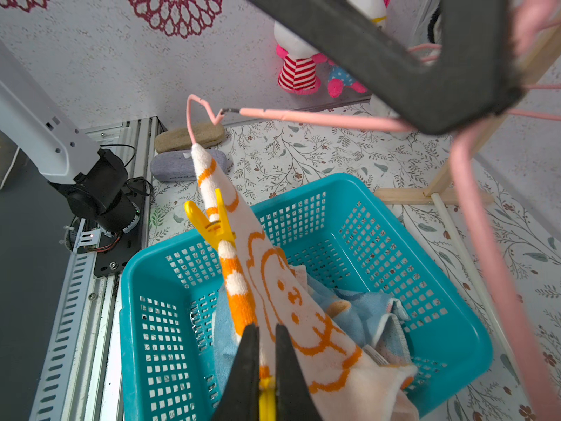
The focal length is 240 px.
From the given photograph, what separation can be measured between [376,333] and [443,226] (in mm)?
267

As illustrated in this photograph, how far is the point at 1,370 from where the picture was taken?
31.0cm

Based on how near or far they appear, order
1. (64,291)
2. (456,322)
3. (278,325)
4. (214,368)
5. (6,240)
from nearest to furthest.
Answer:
(278,325)
(456,322)
(214,368)
(64,291)
(6,240)

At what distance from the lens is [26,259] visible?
1.301ft

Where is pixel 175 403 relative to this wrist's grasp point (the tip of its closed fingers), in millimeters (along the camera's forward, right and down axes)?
(162, -112, 152)

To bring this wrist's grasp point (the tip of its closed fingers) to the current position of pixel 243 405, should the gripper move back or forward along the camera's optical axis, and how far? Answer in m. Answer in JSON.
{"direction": "back", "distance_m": 0.036}

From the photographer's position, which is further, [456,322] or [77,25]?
[77,25]

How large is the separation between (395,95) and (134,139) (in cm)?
66.5

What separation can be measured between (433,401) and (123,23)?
0.738m

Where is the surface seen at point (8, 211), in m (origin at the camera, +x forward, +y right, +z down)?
(0.447, -0.560, 0.002)

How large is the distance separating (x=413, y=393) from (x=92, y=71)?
77.1 cm

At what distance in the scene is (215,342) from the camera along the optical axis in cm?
31.2

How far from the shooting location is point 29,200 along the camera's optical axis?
464 mm

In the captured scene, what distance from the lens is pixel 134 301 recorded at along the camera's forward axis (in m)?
0.267

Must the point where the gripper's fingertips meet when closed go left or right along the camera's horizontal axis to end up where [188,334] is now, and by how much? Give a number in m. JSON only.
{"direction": "left", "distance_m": 0.130}

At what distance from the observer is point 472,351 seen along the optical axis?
0.827ft

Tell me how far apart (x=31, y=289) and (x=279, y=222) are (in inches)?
16.93

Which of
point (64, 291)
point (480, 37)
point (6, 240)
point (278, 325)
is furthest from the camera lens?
point (6, 240)

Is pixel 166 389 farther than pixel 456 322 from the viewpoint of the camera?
No

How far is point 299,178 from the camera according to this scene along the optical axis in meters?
0.514

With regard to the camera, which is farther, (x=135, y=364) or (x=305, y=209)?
(x=305, y=209)

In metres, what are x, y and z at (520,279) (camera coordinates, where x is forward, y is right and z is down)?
(0.403, 0.382, 0.103)

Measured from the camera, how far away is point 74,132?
0.284 m

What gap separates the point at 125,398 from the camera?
0.219m

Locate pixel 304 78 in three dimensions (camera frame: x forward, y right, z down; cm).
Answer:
(56.5, 5.6, -29.6)

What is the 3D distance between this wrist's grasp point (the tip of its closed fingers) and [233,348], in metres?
0.200

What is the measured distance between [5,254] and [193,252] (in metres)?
0.388
